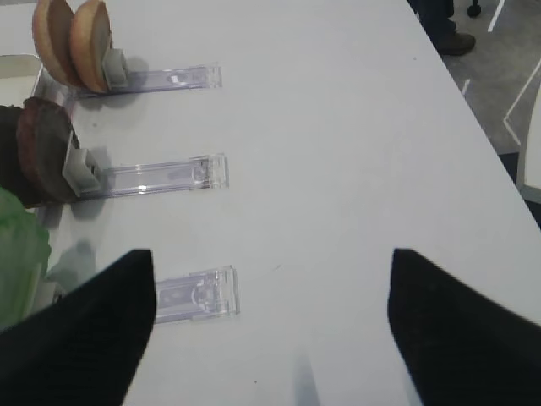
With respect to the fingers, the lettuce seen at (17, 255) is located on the left.
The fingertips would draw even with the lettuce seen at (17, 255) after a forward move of 4 in.
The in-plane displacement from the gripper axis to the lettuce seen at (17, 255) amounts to 6 in left and 2 in down.
